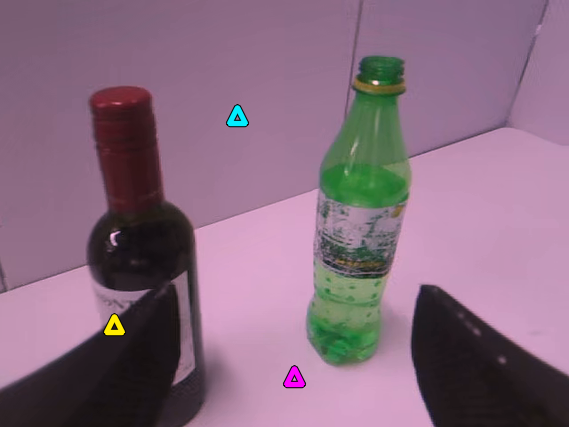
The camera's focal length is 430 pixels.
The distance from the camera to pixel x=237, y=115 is 0.460 m.
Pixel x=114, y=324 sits 0.093 m from the camera.
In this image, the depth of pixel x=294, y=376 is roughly 0.305 m.
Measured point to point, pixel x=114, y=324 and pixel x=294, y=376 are 0.236 m apart.
